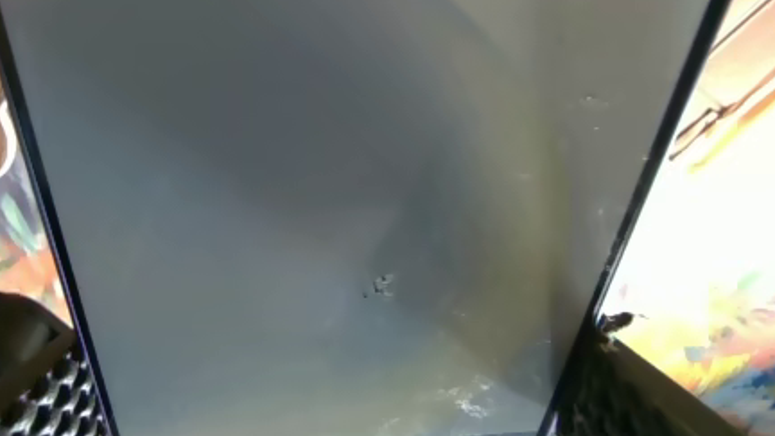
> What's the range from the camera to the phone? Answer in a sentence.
It's about 6.4 centimetres away.
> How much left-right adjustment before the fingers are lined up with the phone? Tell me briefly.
Maybe 0.6 centimetres right.
